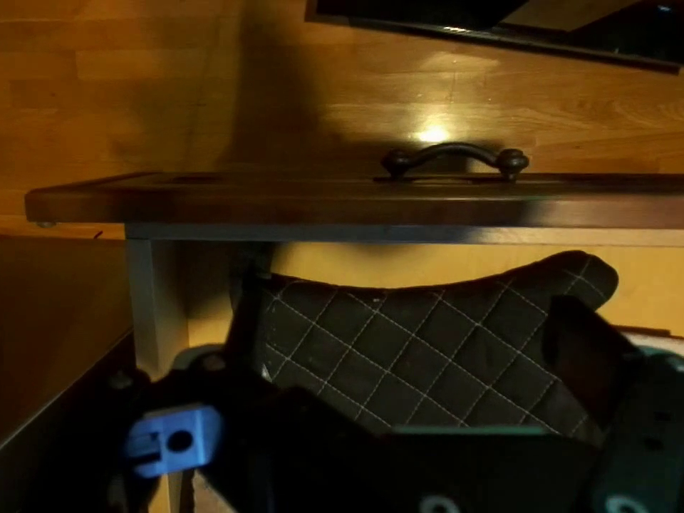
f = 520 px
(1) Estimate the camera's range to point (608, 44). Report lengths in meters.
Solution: 0.813 meters from the camera.
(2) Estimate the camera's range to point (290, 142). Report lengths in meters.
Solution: 0.944 meters from the camera.
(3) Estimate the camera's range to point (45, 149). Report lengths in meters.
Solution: 0.964 meters from the camera.
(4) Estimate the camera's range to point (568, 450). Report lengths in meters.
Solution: 0.095 meters from the camera.
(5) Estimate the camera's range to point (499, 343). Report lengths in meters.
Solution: 0.384 meters from the camera.
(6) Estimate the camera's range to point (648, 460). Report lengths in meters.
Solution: 0.083 meters from the camera.
